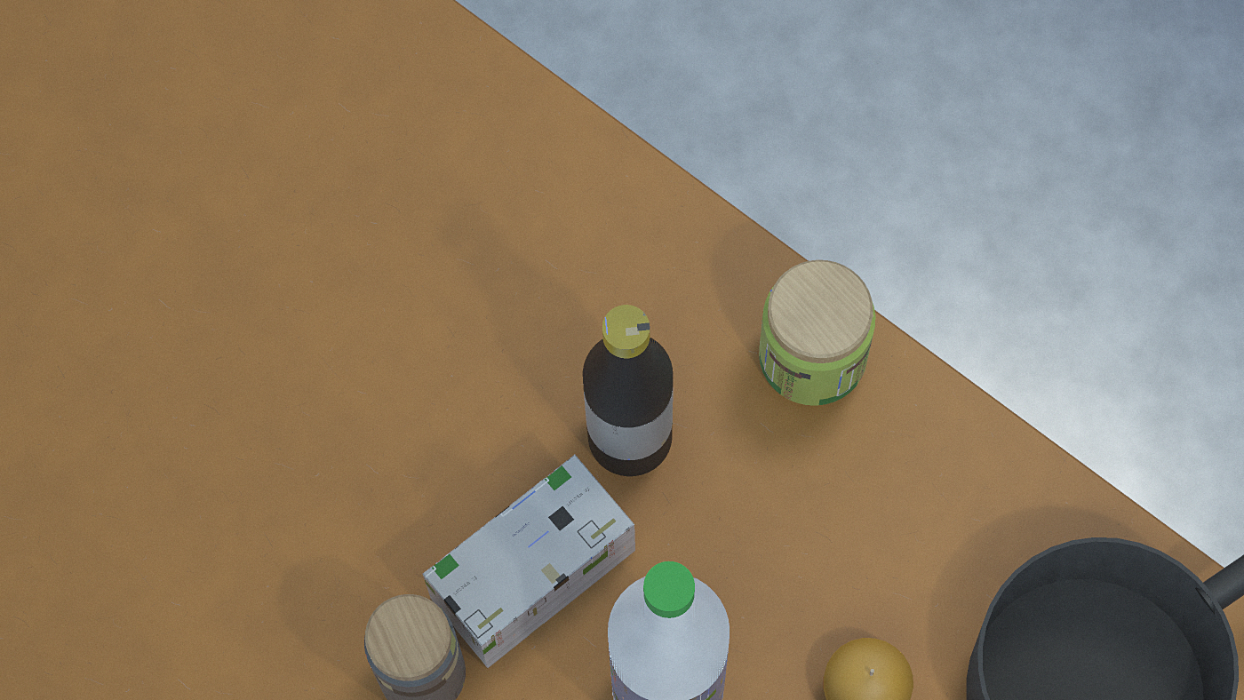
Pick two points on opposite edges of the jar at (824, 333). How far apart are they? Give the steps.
Actual span ≈ 7.6 cm
Opposite edges: (762, 327), (871, 338)
Span in pixels = √((871 − 762)² + (338 − 327)²) = 110 px
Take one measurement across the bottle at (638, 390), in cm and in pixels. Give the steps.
Actual span ≈ 5.8 cm
Opposite edges: (584, 390), (672, 390)
Span in pixels = 672 − 584 = 88 px
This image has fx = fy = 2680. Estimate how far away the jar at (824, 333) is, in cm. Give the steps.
Depth = focal length × actual span / span in pixels = 2680 × 7.6 / 110 = 185.2 cm
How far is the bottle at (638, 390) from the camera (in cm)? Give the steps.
Depth = focal length × actual span / span in pixels = 2680 × 5.8 / 88 = 176.6 cm
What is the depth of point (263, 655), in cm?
185.7
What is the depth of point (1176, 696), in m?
1.83
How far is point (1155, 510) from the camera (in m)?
2.78
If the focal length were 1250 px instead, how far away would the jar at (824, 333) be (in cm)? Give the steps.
Depth = focal length × actual span / span in pixels = 1250 × 7.6 / 110 = 86.4 cm
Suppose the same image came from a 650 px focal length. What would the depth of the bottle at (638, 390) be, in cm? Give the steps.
Depth = focal length × actual span / span in pixels = 650 × 5.8 / 88 = 42.8 cm
